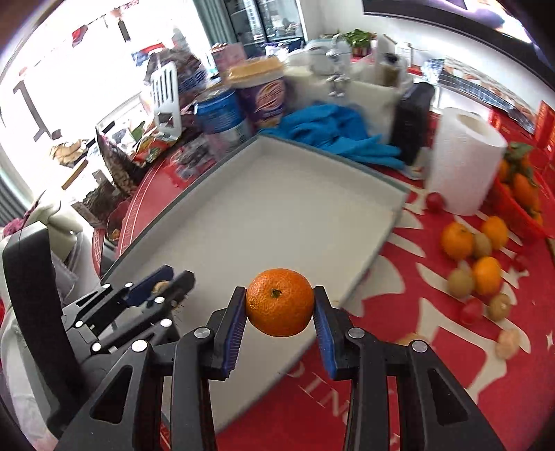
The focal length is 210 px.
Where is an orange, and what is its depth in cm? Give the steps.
Position in the image: (280, 296)
Edges: (277, 336), (282, 268)
Size in pixels = √((282 - 277)² + (336 - 268)²) = 68 px
True size ≈ 3.5 cm
Distance from the camera = focal length × true size / size in pixels = 210 × 3.5 / 68 = 10.8 cm
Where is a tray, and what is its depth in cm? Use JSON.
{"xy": [316, 213], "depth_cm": 18.8}
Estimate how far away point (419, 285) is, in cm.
13.4
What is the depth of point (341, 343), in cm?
7.3
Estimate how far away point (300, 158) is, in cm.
21.7
